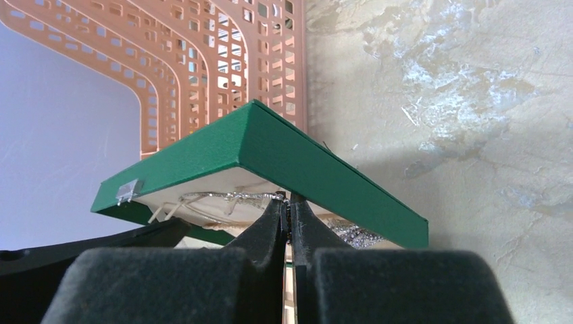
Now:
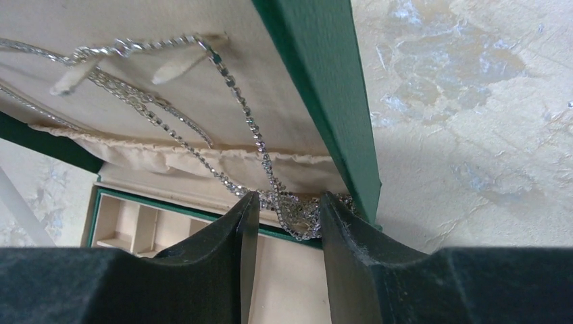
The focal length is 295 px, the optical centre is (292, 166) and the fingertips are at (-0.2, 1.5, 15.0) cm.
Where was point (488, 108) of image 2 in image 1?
[513, 132]
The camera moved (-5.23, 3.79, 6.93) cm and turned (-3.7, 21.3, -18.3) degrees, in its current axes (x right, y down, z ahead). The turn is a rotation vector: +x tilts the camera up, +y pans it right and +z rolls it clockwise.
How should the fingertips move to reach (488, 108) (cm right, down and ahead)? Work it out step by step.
In image 1: (513, 132)
Lens distortion: small
Corrected for the turn = (513, 132) rotated by (3.7, -21.3, 18.3) degrees = (378, 164)
Disparity in x = 378 - 488 = -110 px
Pixels from centre = 378 - 292 = 86 px
Depth = (focal length * move right - pixels from centre * move ahead) / disparity = (295 * (-5.23) - 86 * 6.93) / (-110) = (-1542.85 - 595.98) / (-110) = -2138.83 / (-110) = 19.4 cm
Right of the camera ~ 13.1 cm
Down from the camera ~ -3.9 cm
From the fingertips = (right, down, depth) - fingertips = (13.1, -3.9, 19.4) - (-0.2, 1.5, 15.0) = (13.3, -5.4, 4.4) cm
Between the fingers? no
